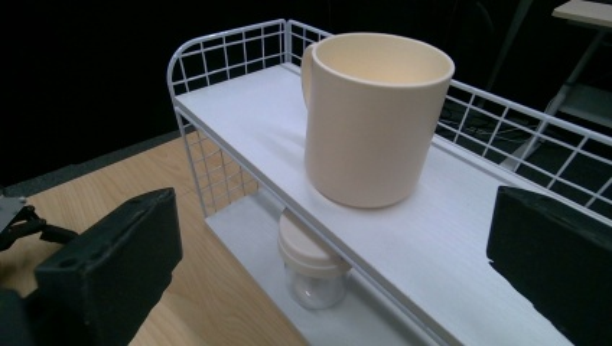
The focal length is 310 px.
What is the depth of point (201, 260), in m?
0.409
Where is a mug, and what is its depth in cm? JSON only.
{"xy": [371, 120], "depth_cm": 16.4}
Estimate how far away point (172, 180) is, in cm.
52.0
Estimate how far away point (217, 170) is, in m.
0.541
